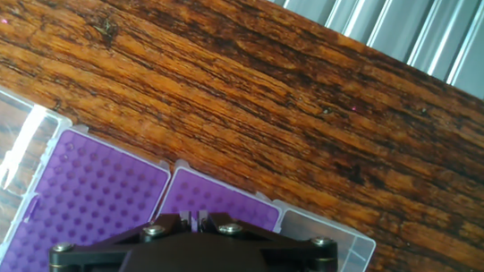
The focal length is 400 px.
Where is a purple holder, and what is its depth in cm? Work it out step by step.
Pixel: (197, 192)
Endpoints: (169, 188), (280, 209)
Size in the image = √((280 − 169)² + (209 − 188)²) = 113 px
True size ≈ 8.1 cm
Distance from the camera = focal length × true size / size in the image = 400 × 8.1 / 113 = 28.7 cm
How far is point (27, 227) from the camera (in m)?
0.28
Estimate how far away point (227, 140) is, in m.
0.33
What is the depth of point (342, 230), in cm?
31.7
